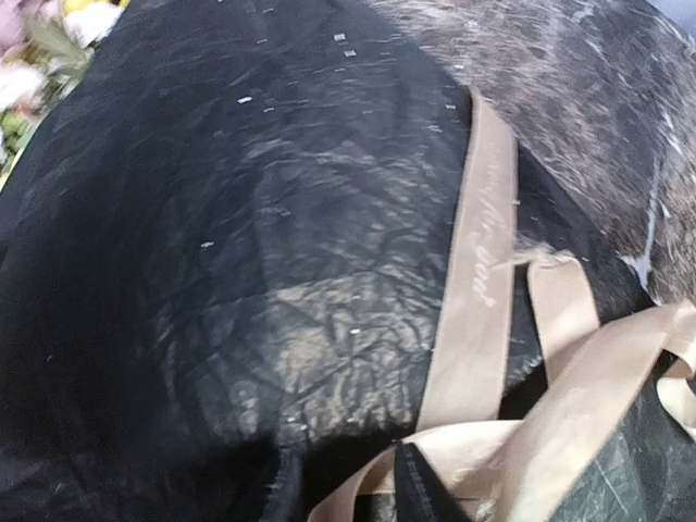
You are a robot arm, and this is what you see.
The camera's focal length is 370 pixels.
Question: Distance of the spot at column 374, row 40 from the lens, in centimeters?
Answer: It's roughly 14.3 centimeters from the lens.

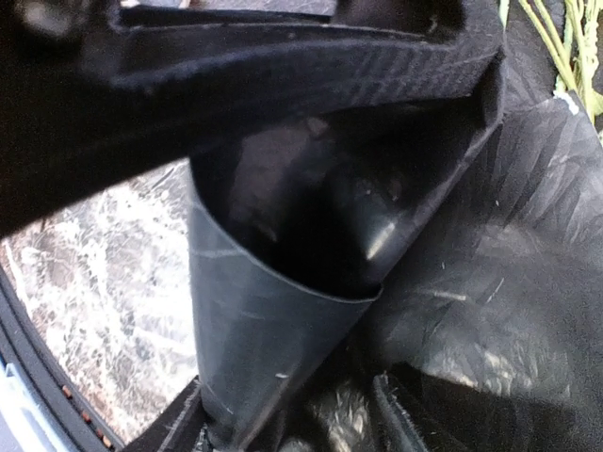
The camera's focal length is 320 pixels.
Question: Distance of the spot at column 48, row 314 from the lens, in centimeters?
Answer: It's roughly 17.3 centimeters from the lens.

